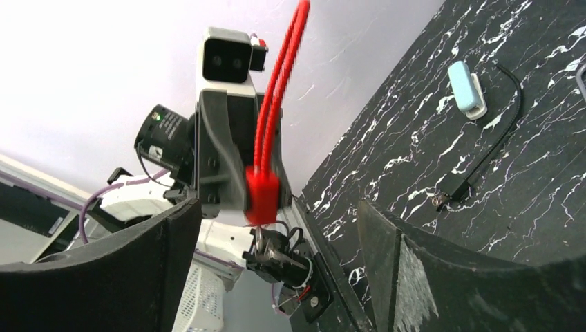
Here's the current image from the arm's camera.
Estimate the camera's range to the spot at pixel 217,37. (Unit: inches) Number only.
10
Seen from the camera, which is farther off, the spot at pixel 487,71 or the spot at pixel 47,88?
spot at pixel 47,88
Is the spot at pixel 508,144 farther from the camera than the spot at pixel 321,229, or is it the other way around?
spot at pixel 321,229
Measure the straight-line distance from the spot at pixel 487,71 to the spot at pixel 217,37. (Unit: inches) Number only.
19
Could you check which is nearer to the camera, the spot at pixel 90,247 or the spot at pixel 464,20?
spot at pixel 90,247
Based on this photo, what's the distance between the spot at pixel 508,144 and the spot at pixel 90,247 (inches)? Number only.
19
